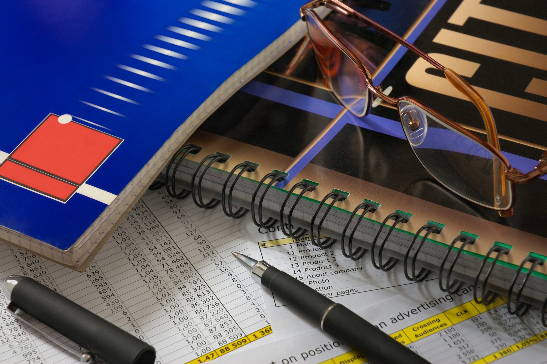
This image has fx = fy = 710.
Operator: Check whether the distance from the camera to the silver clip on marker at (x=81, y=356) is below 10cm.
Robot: nope
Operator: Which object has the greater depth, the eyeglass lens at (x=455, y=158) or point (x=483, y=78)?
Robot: point (x=483, y=78)
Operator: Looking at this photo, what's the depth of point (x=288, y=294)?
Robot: 23.2cm
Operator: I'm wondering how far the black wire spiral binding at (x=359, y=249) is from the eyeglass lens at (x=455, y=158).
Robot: 4.6cm
